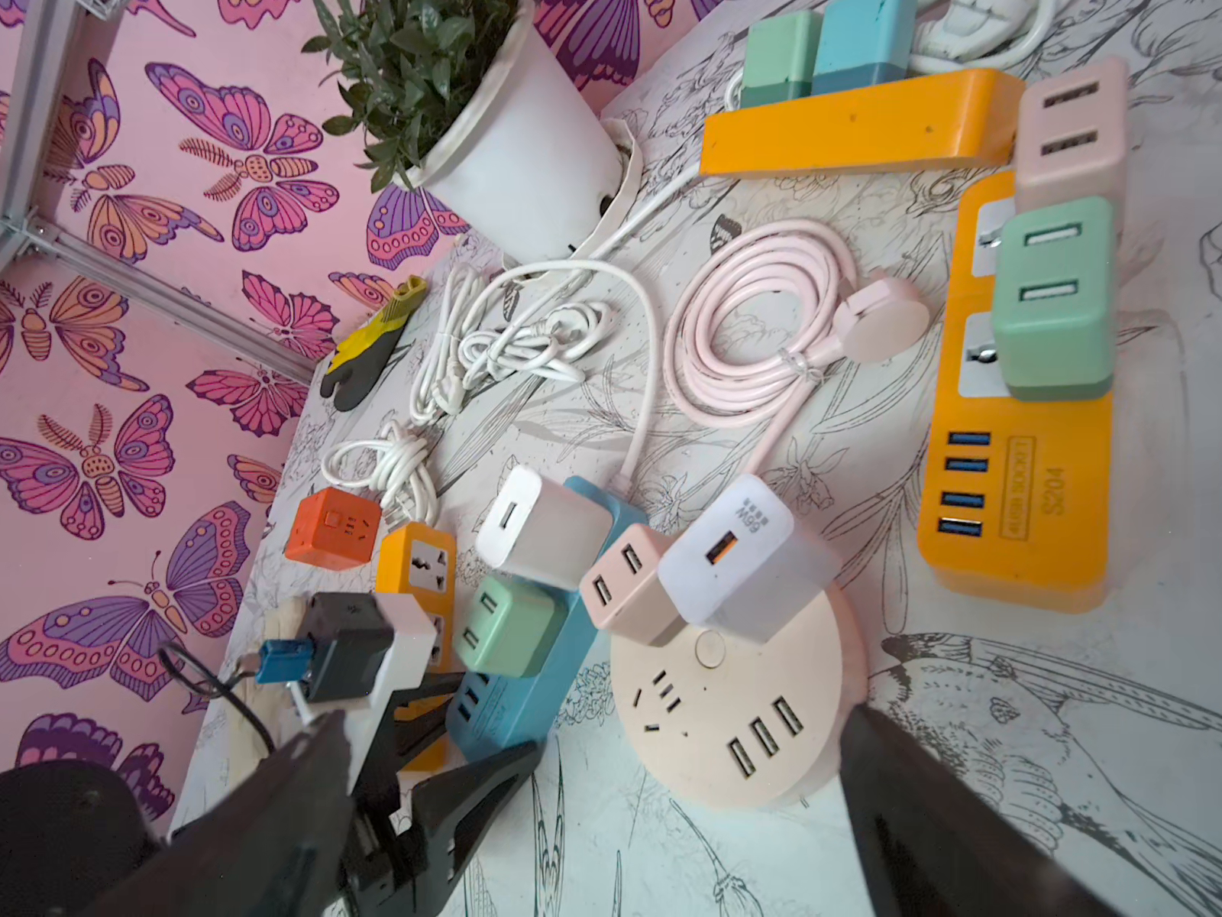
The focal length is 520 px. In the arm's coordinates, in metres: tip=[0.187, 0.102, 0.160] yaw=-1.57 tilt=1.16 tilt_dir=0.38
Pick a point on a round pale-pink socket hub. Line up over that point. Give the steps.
Round pale-pink socket hub: at (731, 714)
Going straight down, the gripper lands at: (862, 769)
Offset right in the picture ≈ -0.036 m
Offset up in the picture ≈ 0.018 m
Picture right, in the arm's axes = (cos(yaw), sin(yaw)) = (cos(-1.57), sin(-1.57)) = (0.001, -1.000)
Picture up, in the arm's axes = (-sin(yaw), cos(yaw)) = (1.000, 0.001)
Move = offset right · picture right + offset up · picture up = -0.036 · (0.001, -1.000) + 0.018 · (1.000, 0.001) = (0.018, 0.036) m
Target = tip + move = (0.187, 0.102) + (0.018, 0.036) = (0.205, 0.138) m
Distance to move = √(0.018² + 0.036²) = 0.040 m
Lined up to begin with (within 0.02 m)? 0.040 ≥ 0.02, so no
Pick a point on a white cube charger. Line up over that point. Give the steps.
White cube charger: at (541, 524)
Going straight down, the gripper lands at: (862, 769)
Offset right in the picture ≈ -0.095 m
Offset up in the picture ≈ 0.092 m
Picture right, in the arm's axes = (cos(yaw), sin(yaw)) = (cos(-1.57), sin(-1.57)) = (0.001, -1.000)
Picture up, in the arm's axes = (-sin(yaw), cos(yaw)) = (1.000, 0.001)
Move = offset right · picture right + offset up · picture up = -0.095 · (0.001, -1.000) + 0.092 · (1.000, 0.001) = (0.092, 0.095) m
Target = tip + move = (0.187, 0.102) + (0.092, 0.095) = (0.279, 0.197) m
Distance to move = √(0.092² + 0.095²) = 0.132 m
Lined up to begin with (within 0.02 m)? 0.132 ≥ 0.02, so no
